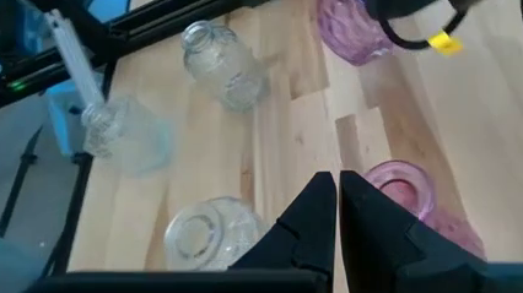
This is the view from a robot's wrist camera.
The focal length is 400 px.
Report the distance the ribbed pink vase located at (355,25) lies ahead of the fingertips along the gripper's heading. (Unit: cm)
23.2
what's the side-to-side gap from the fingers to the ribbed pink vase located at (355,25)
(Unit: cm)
3.5 right
